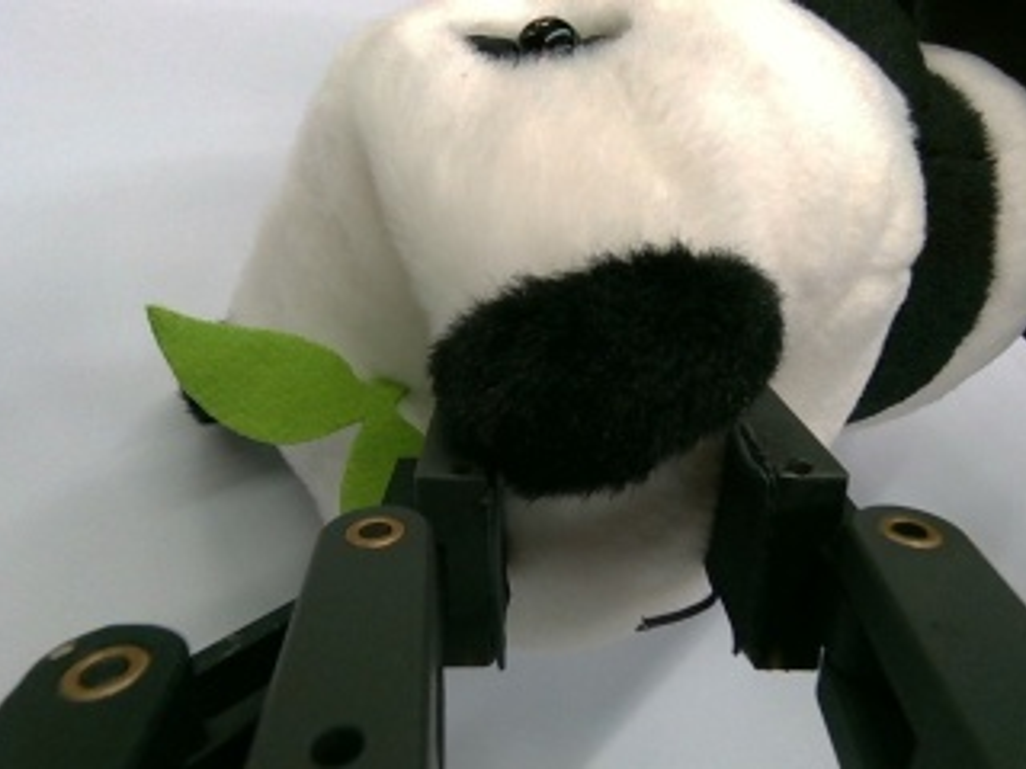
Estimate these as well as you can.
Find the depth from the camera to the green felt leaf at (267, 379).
11.1 cm
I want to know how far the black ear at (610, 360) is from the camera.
8.6 cm
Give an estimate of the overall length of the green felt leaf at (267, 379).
3.3 cm
